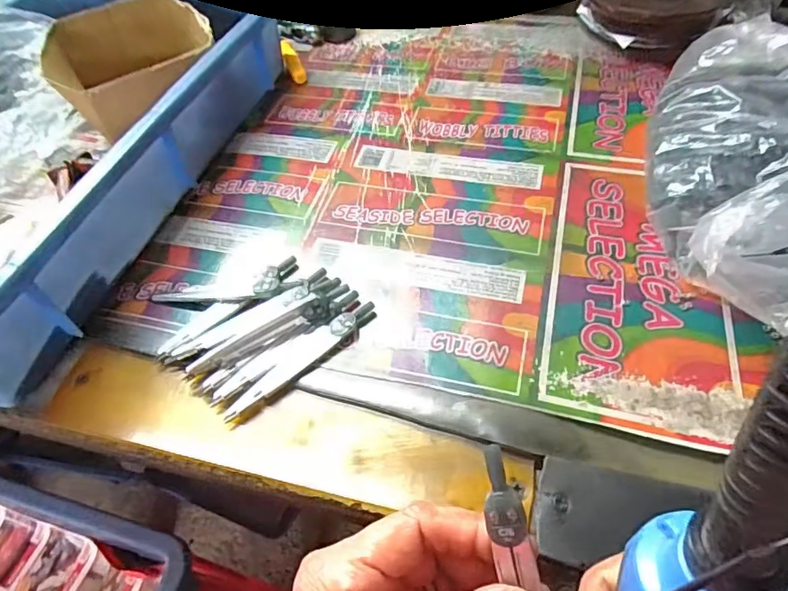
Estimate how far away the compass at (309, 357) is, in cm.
31.3
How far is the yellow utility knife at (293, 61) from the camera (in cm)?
53.3
